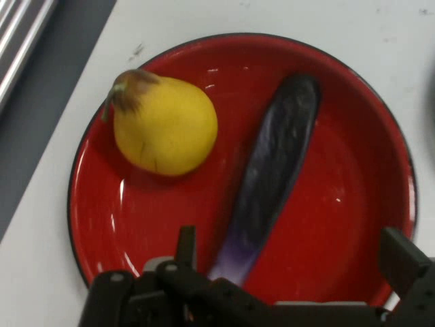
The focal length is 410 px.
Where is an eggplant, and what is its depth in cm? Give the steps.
Position in the image: (272, 177)
Opposite edges: (246, 172), (292, 188)
Size in the image = √((292 - 246)² + (188 - 172)²) = 49 px
Actual size ≈ 3.6 cm
Distance = focal length × actual size / size in the image = 410 × 3.6 / 49 = 30.1 cm
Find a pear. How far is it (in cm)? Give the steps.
Position in the image: (163, 126)
Opposite edges: (104, 110), (215, 139)
Size in the image = √((215 - 104)² + (139 - 110)²) = 115 px
Actual size ≈ 8.4 cm
Distance = focal length × actual size / size in the image = 410 × 8.4 / 115 = 29.9 cm
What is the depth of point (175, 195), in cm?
32.8
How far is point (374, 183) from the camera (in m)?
0.301
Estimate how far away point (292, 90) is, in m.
0.315
